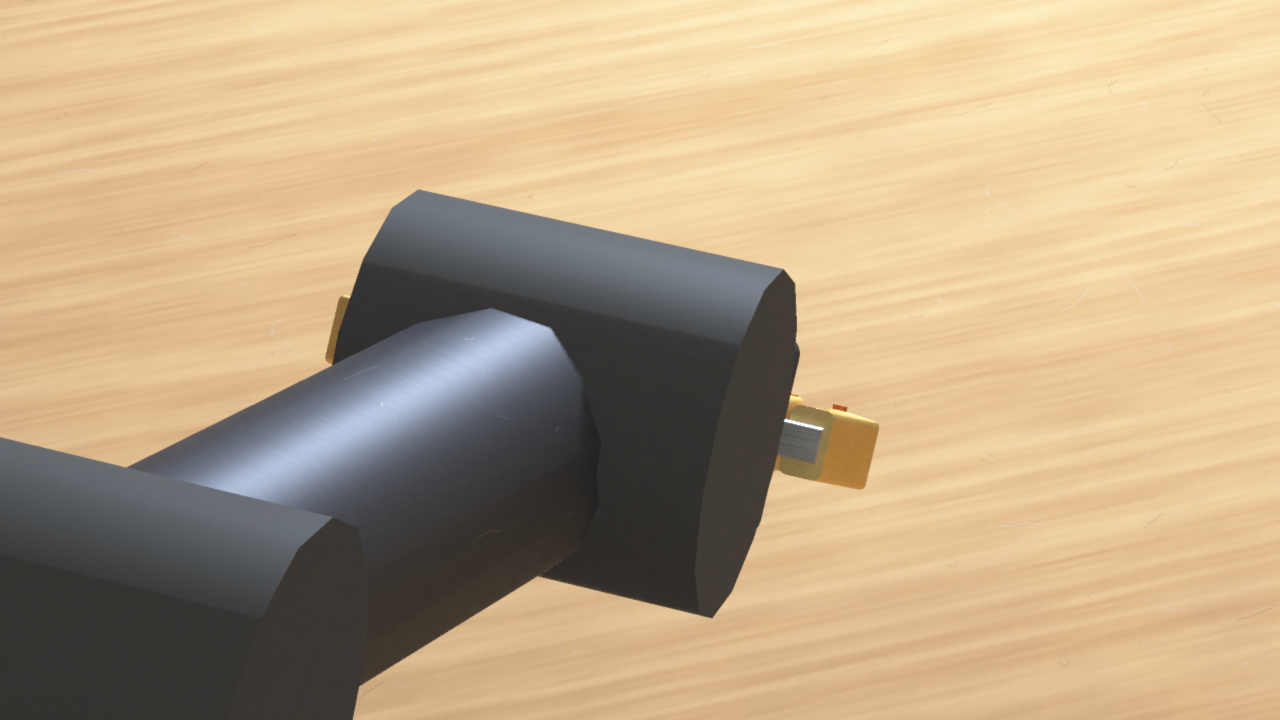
viewer distance to the surface at [434, 581] (centimeters) ... 76.3
closer to camera (the surface at [316, 518] vs the surface at [187, 158]) ... surface at [316, 518]
depth margin the surface at [544, 208] over the surface at [334, 580] (centimeters) ... 77.8
measured depth of the surface at [762, 457] (centimeters) ... 86.7
